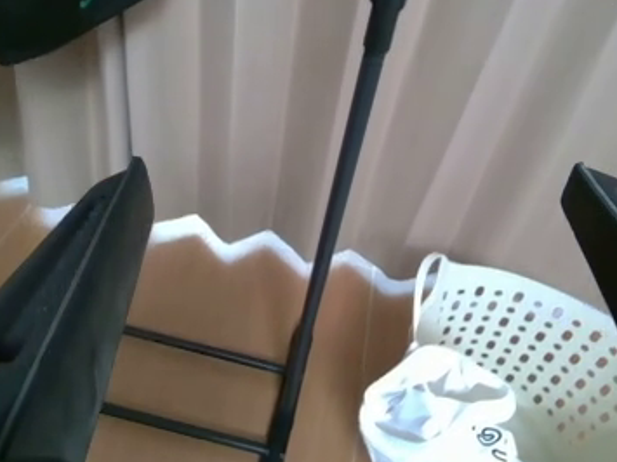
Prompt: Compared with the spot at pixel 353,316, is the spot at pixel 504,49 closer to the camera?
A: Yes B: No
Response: A

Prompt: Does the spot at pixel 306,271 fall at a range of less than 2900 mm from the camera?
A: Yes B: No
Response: A

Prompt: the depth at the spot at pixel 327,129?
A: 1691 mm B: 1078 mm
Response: B

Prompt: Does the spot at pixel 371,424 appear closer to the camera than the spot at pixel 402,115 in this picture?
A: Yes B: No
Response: A

